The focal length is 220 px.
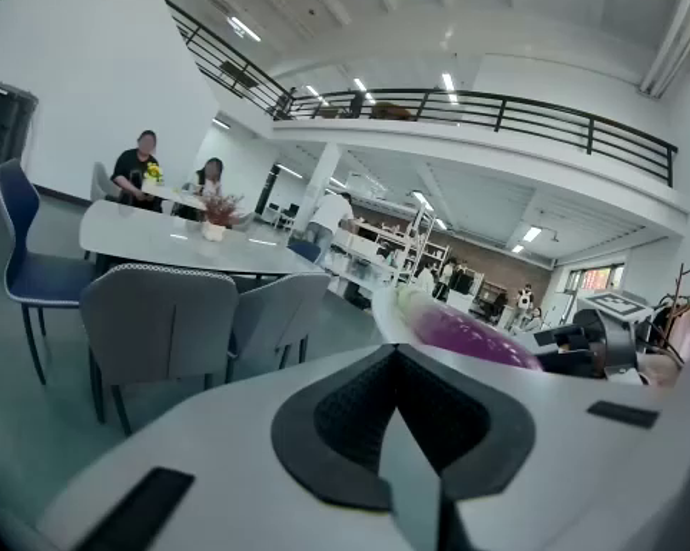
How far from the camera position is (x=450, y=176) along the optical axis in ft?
11.502

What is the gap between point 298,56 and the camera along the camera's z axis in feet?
16.206

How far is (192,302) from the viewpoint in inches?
20.24

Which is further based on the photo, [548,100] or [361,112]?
[361,112]

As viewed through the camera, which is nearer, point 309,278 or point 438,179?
point 309,278

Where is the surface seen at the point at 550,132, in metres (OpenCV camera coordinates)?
(2.684, -1.859, 1.669)

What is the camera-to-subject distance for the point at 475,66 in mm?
3230

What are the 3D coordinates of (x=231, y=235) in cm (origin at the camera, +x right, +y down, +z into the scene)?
(-71.4, -22.9, 130.9)

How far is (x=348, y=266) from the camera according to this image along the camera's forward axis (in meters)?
3.454

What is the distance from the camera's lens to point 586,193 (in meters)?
1.351

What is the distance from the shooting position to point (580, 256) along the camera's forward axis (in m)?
3.368

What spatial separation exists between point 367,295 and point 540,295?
17.890 feet

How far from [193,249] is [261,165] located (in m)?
6.298

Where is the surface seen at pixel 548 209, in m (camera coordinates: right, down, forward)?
(3.456, -1.030, 2.574)

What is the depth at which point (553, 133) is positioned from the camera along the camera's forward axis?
164.7cm

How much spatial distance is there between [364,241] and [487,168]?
1.960m

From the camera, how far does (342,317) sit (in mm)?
2787

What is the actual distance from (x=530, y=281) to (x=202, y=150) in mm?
9776

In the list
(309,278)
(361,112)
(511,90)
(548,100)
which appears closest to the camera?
(309,278)

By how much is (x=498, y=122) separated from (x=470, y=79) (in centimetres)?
378.7

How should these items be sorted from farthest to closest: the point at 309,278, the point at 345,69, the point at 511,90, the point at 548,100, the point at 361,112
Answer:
the point at 345,69
the point at 361,112
the point at 511,90
the point at 548,100
the point at 309,278

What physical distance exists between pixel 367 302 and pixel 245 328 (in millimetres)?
2687

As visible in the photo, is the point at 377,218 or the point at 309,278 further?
the point at 377,218
